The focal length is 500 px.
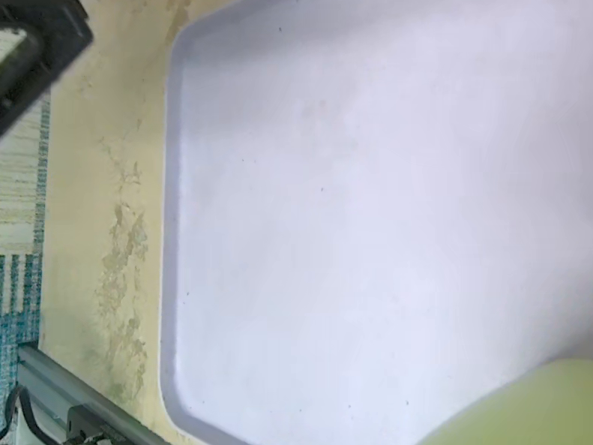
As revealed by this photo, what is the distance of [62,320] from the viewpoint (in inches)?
25.53

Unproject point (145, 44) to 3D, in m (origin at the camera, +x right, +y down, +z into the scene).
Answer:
(-0.120, -0.144, 0.490)

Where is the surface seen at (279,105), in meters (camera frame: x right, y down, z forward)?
(-0.007, -0.067, 0.324)

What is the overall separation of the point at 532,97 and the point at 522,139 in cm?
1.6

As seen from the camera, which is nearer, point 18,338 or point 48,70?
point 48,70

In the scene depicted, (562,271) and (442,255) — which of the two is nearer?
(562,271)

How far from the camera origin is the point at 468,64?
20.9 centimetres

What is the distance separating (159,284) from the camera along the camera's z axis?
460mm

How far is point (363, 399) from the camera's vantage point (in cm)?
26.1

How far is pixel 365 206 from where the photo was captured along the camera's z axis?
26.2 cm

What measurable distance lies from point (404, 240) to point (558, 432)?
12.7cm

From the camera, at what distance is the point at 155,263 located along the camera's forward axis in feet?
1.524

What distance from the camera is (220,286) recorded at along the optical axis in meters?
0.375

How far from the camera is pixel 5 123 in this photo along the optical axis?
7.26 inches

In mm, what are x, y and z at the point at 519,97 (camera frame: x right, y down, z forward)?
(89, -47, 188)

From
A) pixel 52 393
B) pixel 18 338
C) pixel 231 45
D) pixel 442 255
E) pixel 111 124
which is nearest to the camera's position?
pixel 442 255

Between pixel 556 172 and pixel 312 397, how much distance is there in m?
0.182

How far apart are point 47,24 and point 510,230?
6.63 inches

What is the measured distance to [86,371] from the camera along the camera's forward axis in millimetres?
587

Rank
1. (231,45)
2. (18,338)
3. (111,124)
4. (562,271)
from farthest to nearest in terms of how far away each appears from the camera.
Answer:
1. (18,338)
2. (111,124)
3. (231,45)
4. (562,271)

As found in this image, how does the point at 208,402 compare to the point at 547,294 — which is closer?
the point at 547,294

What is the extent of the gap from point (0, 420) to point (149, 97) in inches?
19.70

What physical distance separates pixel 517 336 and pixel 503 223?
0.043 m
